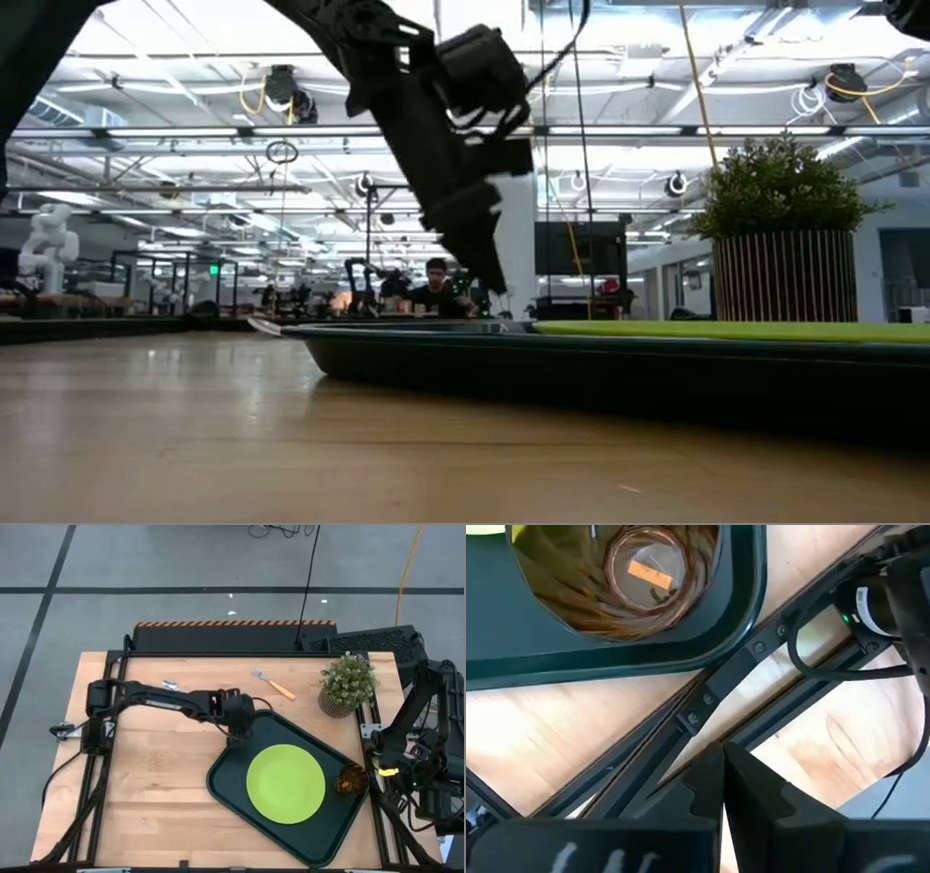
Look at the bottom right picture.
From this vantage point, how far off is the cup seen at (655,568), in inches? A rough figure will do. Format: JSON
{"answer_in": 9}

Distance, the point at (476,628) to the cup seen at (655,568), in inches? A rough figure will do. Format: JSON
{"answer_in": 6}

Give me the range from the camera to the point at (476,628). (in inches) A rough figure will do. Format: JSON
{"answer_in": 9}

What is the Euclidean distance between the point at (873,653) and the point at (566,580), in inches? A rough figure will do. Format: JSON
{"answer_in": 9}

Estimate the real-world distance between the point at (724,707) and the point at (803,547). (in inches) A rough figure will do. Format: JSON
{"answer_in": 5}

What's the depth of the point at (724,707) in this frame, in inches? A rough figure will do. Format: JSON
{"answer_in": 10}

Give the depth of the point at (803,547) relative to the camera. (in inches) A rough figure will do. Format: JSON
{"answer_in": 9}

